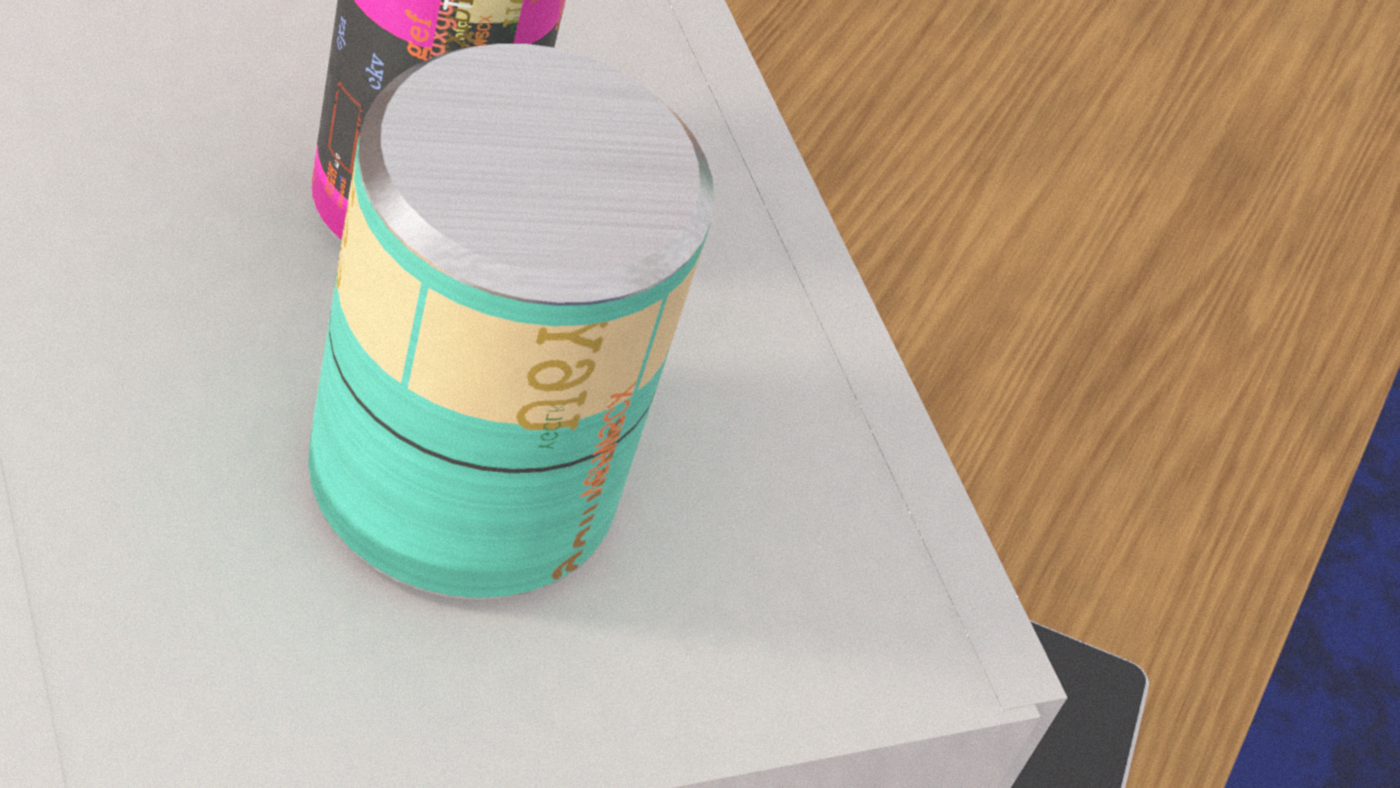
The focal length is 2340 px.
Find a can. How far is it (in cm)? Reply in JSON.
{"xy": [501, 315], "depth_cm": 46.0}
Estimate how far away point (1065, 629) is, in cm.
102.4
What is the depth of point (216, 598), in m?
0.522
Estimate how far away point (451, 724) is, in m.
0.515
